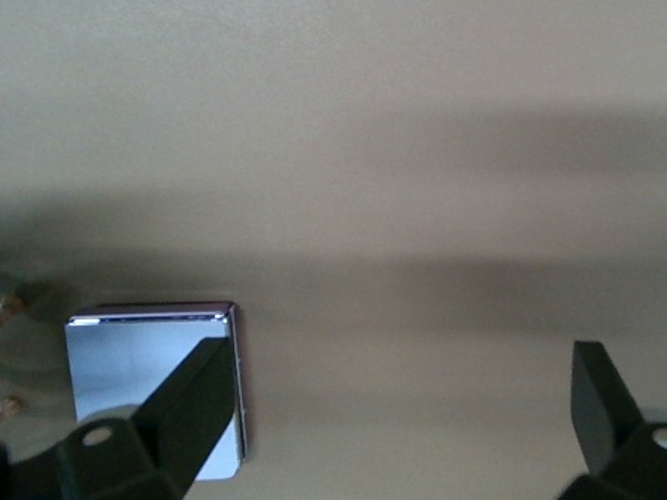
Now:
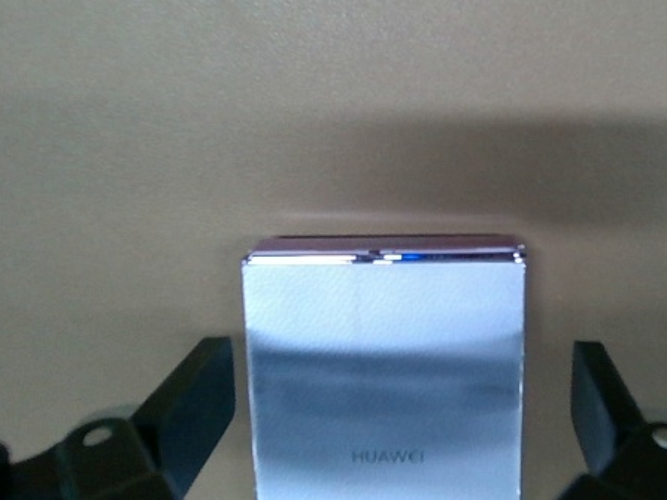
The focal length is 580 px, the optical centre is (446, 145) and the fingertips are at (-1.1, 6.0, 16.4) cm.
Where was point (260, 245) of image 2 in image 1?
[79, 312]
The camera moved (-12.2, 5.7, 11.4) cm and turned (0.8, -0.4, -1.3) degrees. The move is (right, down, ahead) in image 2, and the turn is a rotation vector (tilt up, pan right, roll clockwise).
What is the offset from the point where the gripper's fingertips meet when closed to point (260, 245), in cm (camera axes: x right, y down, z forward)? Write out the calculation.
In image 1: (79, 312)
Lens distortion: small
Without the rotation = (79, 312) rotated by (-0.8, 0.4, 1.3) degrees = (79, 312)
Parallax in x = 79 - 260 = -181 px
Pixels from centre = 79 - 446 = -367 px
Depth = (focal length · move right - pixels from centre · move ahead) / parallax = (580 · (-12.2) - (-367) · 11.4) / (-181) = (-7076 - (-4183.8)) / (-181) = -2892.2 / (-181) = 16.0 cm
Right of the camera = (x - centre x) · depth / focal length = (260 - 446) · 16.0 / 580 = -5.1 cm
Down from the camera = (y - centre y) · depth / focal length = (245 - 145) · 16.0 / 580 = 2.8 cm
Offset = (right, down, depth) - fingertips = (-5.1, 2.8, 16.0) - (-1.1, 6.0, 16.4) = (-4.0, -3.2, -0.4) cm
Would closing now pinch that exact spot? no
